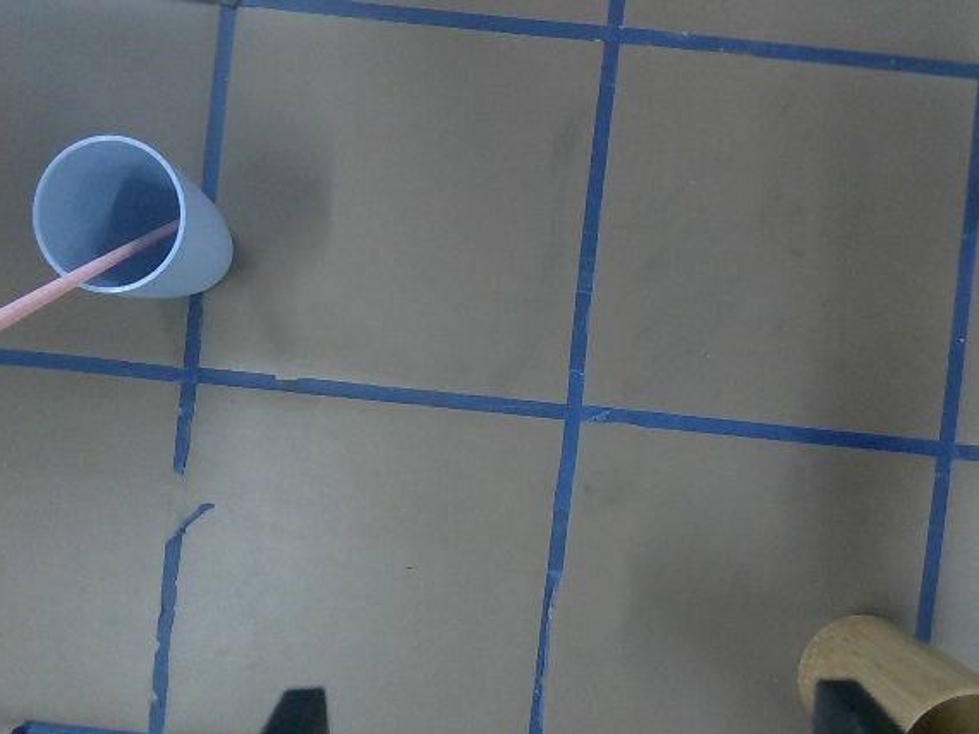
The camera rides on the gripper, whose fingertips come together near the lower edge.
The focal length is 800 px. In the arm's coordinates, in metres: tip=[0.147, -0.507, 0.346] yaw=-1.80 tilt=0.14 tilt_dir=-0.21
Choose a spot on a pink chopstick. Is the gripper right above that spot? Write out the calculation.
Pink chopstick: at (57, 289)
Going straight down, the gripper lands at: (530, 521)
Offset right in the image ≈ -0.224 m
Offset up in the image ≈ 0.129 m
Image right, in the arm's axes = (cos(yaw), sin(yaw)) = (cos(-1.80), sin(-1.80)) = (-0.227, -0.974)
Image up, in the arm's axes = (-sin(yaw), cos(yaw)) = (0.974, -0.227)
Move = offset right · image right + offset up · image up = -0.224 · (-0.227, -0.974) + 0.129 · (0.974, -0.227) = (0.176, 0.189) m
Goal = tip + move = (0.147, -0.507) + (0.176, 0.189) = (0.323, -0.318) m
Length of the move = √(0.176² + 0.189²) = 0.258 m
Lined up (within 0.02 m)? 0.258 ≥ 0.02, so no
